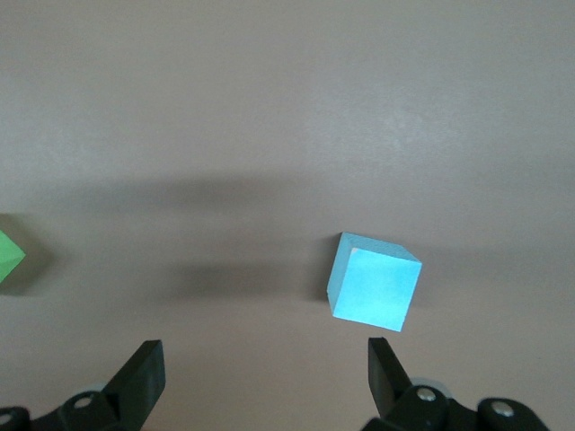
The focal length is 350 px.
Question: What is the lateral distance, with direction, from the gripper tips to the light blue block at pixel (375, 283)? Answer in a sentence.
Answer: With respect to the gripper tips, the lateral displacement of the light blue block at pixel (375, 283) is 3.2 inches to the right.

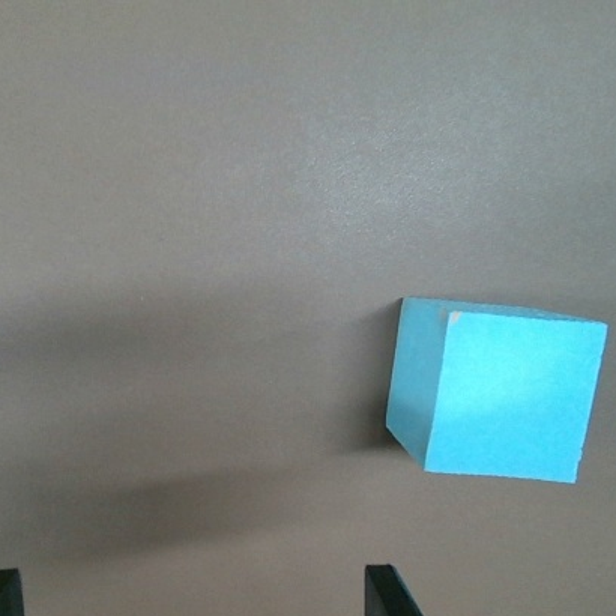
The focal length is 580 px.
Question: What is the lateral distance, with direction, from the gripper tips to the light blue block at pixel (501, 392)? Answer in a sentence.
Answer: With respect to the gripper tips, the lateral displacement of the light blue block at pixel (501, 392) is 4.3 inches to the right.

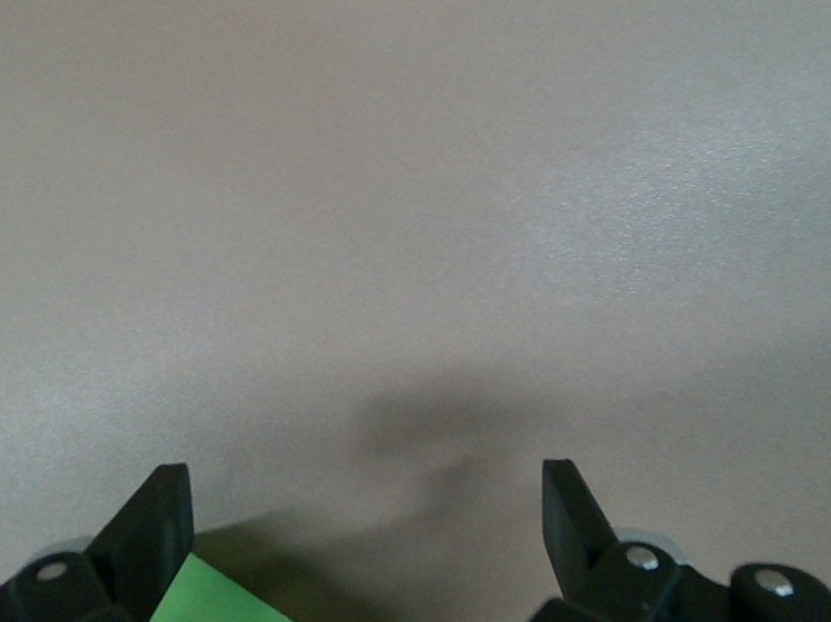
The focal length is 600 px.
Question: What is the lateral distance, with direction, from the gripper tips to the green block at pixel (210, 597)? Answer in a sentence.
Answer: With respect to the gripper tips, the lateral displacement of the green block at pixel (210, 597) is 2.2 inches to the left.

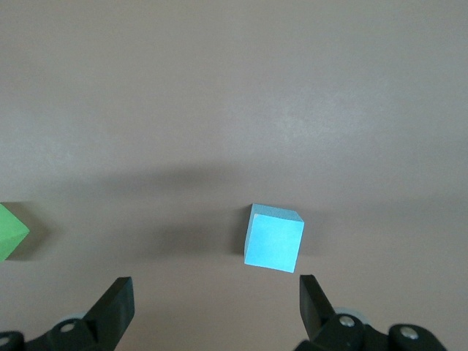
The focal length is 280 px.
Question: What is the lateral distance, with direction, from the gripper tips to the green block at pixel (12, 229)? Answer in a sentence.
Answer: With respect to the gripper tips, the lateral displacement of the green block at pixel (12, 229) is 11.3 inches to the left.

